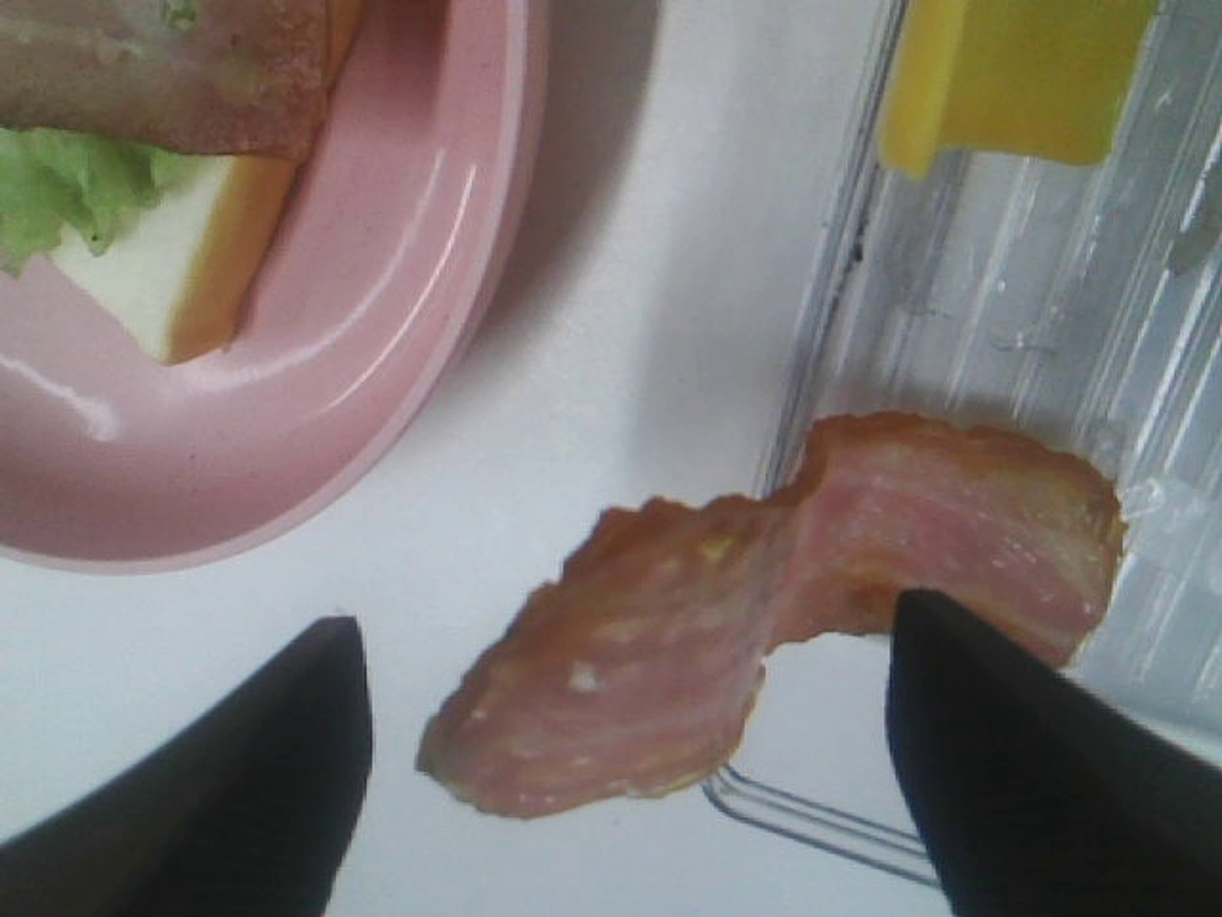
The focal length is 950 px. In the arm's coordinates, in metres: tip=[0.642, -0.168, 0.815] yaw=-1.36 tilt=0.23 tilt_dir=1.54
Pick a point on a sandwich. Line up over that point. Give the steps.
Sandwich: pixel (163, 119)
Spot straight below the gripper: (614, 671)
Error right in the picture ≈ -0.081 m
Error up in the picture ≈ 0.064 m
Picture right, in the arm's axes = (cos(yaw), sin(yaw)) = (cos(-1.36), sin(-1.36)) = (0.209, -0.978)
Picture up, in the arm's axes = (-sin(yaw), cos(yaw)) = (0.978, 0.209)
Move = error right × picture right + error up × picture up = -0.081 × (0.209, -0.978) + 0.064 × (0.978, 0.209) = (0.046, 0.093) m
Target = tip + move = (0.642, -0.168) + (0.046, 0.093) = (0.688, -0.075) m
Length of the move = √(0.046² + 0.093²) = 0.104 m
Lined up to begin with (within 0.02 m)? 0.104 ≥ 0.02, so no
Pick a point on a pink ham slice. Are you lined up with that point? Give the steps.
Pink ham slice: pixel (176, 75)
Spot straight below the gripper: (614, 671)
Error right in the picture ≈ -0.077 m
Error up in the picture ≈ 0.071 m
Picture right, in the arm's axes = (cos(yaw), sin(yaw)) = (cos(-1.36), sin(-1.36)) = (0.209, -0.978)
Picture up, in the arm's axes = (-sin(yaw), cos(yaw)) = (0.978, 0.209)
Move = error right × picture right + error up × picture up = -0.077 × (0.209, -0.978) + 0.071 × (0.978, 0.209) = (0.053, 0.090) m
Target = tip + move = (0.642, -0.168) + (0.053, 0.090) = (0.695, -0.078) m
Length of the move = √(0.053² + 0.090²) = 0.104 m
Lined up (within 0.02 m)? 0.104 ≥ 0.02, so no
